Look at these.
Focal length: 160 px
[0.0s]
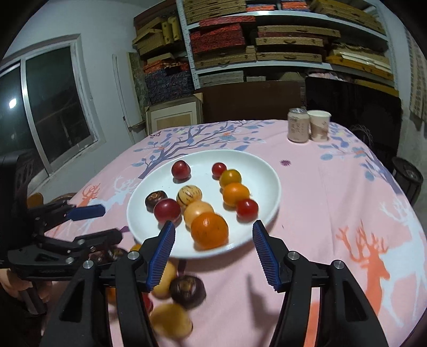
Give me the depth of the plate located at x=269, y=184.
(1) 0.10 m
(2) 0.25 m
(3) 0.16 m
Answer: 2
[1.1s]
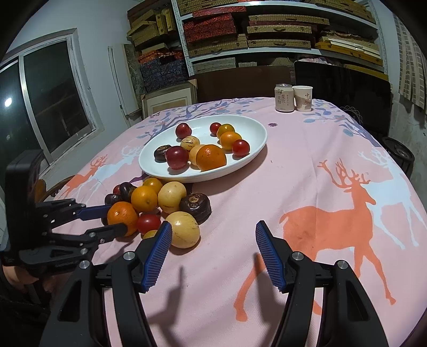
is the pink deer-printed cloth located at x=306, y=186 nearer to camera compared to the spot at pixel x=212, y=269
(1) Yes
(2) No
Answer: 2
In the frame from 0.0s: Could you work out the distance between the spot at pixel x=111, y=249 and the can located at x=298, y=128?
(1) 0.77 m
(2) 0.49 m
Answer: 2
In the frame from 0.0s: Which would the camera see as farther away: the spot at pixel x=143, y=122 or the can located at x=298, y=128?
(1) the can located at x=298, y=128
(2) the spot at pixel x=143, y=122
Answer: 2
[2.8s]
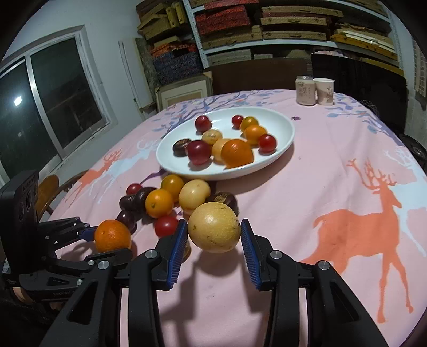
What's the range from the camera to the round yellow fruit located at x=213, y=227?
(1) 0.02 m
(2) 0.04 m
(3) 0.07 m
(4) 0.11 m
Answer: 4
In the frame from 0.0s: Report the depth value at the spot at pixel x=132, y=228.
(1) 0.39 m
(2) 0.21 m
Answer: 2
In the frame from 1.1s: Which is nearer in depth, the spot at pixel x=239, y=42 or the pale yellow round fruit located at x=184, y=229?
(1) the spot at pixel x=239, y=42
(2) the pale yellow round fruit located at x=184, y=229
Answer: 2
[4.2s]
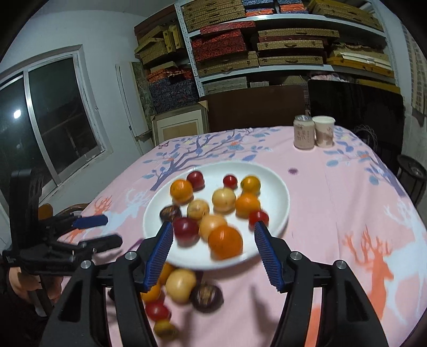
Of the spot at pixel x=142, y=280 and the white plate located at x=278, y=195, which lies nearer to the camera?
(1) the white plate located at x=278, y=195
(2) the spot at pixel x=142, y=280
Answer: 2
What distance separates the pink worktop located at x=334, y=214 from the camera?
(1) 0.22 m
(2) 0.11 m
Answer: 1
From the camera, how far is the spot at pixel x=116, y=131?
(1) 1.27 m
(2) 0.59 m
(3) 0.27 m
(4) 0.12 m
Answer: 1
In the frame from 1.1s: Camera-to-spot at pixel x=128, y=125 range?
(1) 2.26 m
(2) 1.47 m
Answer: 2
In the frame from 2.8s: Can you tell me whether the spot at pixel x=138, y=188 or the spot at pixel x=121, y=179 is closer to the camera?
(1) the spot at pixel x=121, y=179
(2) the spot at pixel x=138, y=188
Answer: 2
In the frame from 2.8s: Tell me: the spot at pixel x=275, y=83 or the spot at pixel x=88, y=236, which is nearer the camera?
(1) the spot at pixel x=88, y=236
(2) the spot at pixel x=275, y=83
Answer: 1
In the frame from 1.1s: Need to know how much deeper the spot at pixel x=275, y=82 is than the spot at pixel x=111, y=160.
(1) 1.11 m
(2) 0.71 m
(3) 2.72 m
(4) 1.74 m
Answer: 2
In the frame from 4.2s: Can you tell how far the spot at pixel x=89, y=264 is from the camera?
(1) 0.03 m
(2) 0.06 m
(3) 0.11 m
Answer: 2
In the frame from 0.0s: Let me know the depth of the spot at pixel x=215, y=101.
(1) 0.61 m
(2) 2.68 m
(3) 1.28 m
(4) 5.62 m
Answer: 3
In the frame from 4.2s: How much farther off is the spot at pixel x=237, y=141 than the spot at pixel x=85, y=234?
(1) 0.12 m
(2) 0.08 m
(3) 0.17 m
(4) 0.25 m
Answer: 4
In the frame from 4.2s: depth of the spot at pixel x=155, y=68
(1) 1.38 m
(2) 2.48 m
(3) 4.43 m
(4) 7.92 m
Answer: 1
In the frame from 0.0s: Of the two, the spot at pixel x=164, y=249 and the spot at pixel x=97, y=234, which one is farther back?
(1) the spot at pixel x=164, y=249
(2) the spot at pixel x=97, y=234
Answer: 2
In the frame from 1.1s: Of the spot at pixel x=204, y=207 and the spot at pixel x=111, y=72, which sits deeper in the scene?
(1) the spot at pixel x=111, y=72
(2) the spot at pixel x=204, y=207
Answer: 1
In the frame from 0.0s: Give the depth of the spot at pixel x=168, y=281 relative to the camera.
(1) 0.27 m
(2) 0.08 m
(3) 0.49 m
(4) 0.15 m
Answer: 4
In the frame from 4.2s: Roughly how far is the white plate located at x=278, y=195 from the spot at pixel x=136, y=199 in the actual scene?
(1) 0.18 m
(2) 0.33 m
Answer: 2
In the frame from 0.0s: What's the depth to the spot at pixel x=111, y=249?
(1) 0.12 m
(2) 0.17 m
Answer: 2
